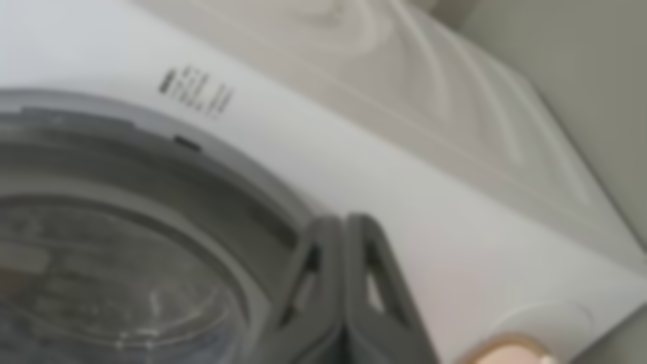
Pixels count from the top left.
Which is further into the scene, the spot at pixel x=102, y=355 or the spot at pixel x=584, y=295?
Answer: the spot at pixel x=102, y=355
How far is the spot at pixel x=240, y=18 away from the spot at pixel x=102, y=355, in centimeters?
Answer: approximately 37.9 cm
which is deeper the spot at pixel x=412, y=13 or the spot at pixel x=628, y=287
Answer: the spot at pixel x=412, y=13
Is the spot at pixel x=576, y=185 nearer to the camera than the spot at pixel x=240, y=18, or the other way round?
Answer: the spot at pixel x=240, y=18
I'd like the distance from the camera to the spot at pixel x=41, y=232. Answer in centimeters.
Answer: approximately 49.3 cm
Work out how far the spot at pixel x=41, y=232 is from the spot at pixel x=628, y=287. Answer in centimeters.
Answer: approximately 49.6 cm
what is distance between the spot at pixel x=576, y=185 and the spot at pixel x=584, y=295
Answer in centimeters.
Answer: approximately 10.6 cm
